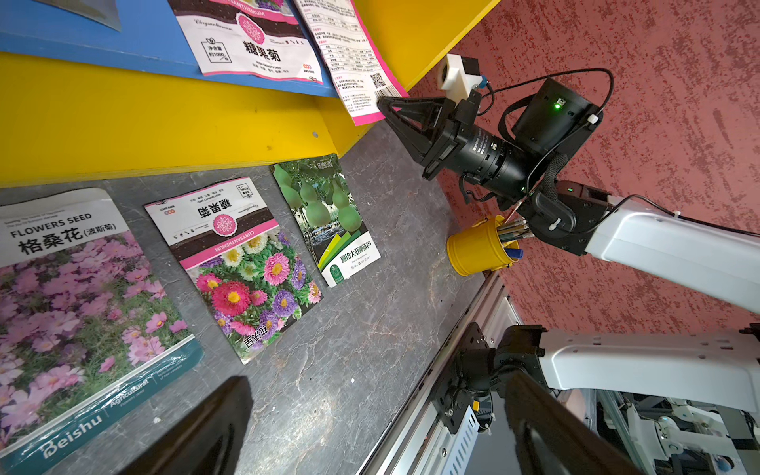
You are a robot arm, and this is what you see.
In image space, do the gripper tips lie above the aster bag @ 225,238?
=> No.
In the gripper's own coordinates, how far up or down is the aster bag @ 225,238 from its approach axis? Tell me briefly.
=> Move the gripper 0.05m down.
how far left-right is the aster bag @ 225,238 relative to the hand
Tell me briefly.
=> Around 0.17m to the left.
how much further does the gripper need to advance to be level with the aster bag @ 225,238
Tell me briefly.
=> Approximately 0.20m.
